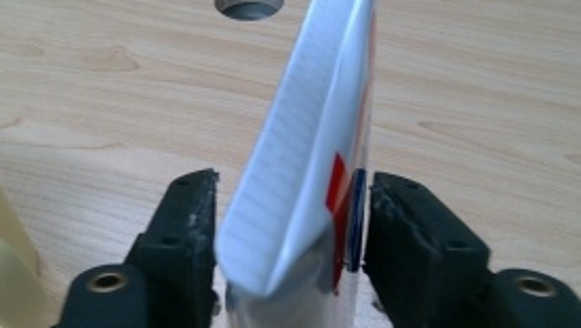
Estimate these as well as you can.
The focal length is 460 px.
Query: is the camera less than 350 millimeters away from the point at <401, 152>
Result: Yes
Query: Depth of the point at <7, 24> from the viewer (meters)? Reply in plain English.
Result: Measured from the camera, the point at <7, 24> is 0.308 meters away.
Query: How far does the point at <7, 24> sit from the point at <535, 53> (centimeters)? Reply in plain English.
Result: The actual distance between the point at <535, 53> and the point at <7, 24> is close to 35.0 centimeters.
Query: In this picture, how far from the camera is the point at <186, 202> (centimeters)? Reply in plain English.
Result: The estimated depth of the point at <186, 202> from the camera is 8.9 centimeters.
